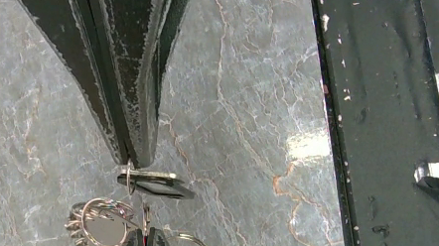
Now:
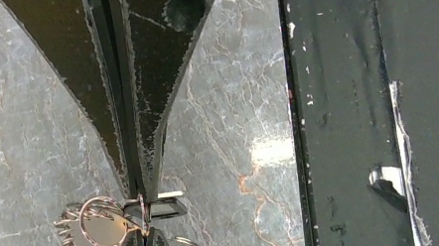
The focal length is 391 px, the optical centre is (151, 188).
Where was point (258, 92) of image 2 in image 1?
[291, 89]
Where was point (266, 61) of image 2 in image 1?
[299, 56]
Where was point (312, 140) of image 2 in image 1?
[350, 137]
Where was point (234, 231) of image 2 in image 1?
[269, 233]
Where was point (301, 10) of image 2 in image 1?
[335, 1]
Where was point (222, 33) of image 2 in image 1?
[252, 30]
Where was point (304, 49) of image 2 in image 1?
[339, 41]
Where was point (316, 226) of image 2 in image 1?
[356, 227]
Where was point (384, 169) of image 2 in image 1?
[431, 165]
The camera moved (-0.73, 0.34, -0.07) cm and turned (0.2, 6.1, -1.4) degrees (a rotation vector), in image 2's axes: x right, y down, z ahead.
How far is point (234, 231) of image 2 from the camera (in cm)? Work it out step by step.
Same point in image 1: (269, 233)
Lens distortion: small
Without the rotation = (269, 233) rotated by (-0.2, -6.1, 1.4) degrees = (224, 236)
Shift in x = 224 − 234 = -10 px
Pixels from centre = 224 − 151 = 73 px
Depth = (focal length × move right − pixels from centre × move ahead) / shift = (391 × (-0.73) − 73 × (-0.07)) / (-10) = (-285.43 − (-5.11)) / (-10) = -280.32 / (-10) = 28.0 cm
